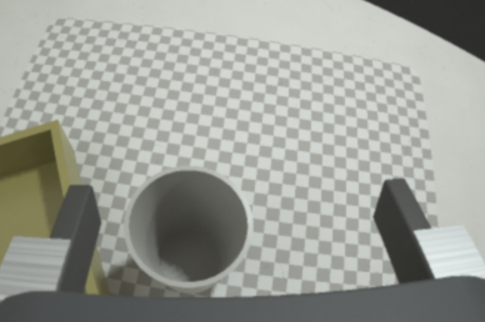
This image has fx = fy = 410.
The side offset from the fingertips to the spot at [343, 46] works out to 0.14 meters right.
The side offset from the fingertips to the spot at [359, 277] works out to 0.11 meters right.
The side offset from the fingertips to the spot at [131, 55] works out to 0.09 meters left.
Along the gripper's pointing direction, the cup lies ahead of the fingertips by 0.12 meters.
